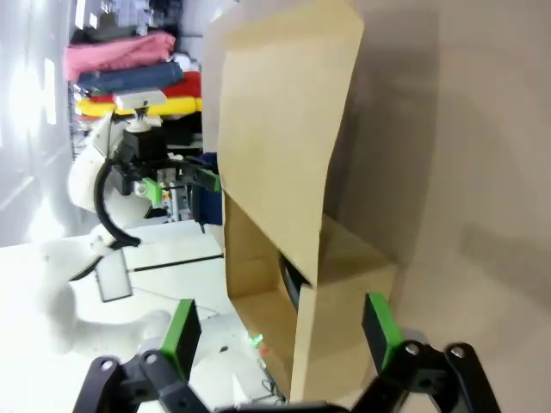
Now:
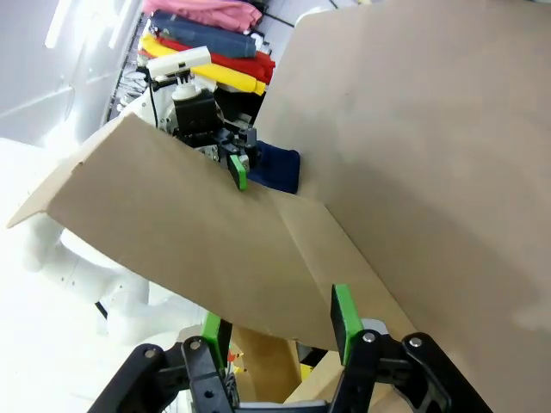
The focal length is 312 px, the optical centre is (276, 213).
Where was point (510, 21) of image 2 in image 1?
out of view
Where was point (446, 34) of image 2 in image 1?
out of view
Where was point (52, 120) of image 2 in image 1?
[29, 213]
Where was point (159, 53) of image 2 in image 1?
[99, 112]
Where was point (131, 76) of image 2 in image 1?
[82, 143]
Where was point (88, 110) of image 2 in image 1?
[57, 190]
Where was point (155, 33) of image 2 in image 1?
[87, 95]
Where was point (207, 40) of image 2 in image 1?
[136, 81]
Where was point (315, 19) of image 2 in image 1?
[215, 26]
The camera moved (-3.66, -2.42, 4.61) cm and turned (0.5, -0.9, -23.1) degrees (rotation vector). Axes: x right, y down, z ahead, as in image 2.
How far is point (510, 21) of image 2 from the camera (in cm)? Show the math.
Match in image 1: out of view, so can't triangulate
Depth by eye ≈ 17.7 cm
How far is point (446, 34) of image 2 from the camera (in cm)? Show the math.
Match in image 1: out of view, so can't triangulate
Depth by eye ≈ 25.2 cm
